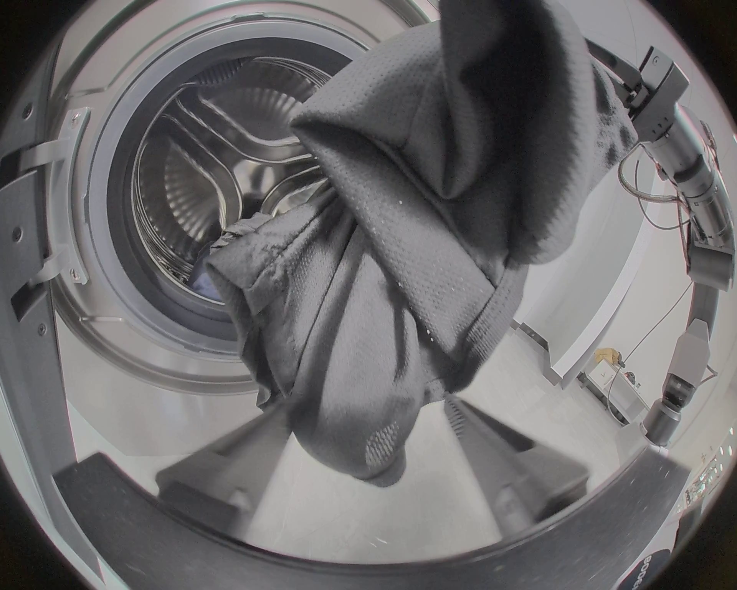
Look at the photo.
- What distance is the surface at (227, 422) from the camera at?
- I'd say 24.5 cm.
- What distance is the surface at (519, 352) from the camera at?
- I'd say 146.0 cm.
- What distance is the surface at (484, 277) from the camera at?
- I'd say 6.5 cm.
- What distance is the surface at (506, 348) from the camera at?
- I'd say 138.9 cm.
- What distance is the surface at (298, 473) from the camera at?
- I'd say 32.9 cm.
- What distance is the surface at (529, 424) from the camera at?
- I'd say 70.7 cm.
